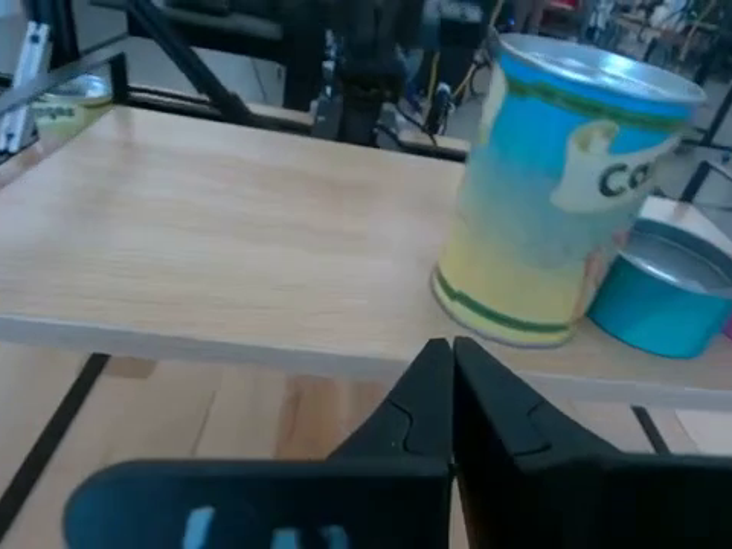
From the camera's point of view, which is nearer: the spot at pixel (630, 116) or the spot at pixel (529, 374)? spot at pixel (630, 116)
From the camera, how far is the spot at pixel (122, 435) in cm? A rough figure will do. 30
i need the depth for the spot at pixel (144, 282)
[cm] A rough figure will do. 19
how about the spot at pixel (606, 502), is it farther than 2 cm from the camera yes
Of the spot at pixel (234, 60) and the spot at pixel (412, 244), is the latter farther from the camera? no
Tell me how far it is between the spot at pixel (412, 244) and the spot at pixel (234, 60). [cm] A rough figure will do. 99
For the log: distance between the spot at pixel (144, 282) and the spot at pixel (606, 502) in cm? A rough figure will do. 18
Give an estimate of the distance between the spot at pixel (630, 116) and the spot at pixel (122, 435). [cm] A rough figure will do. 31
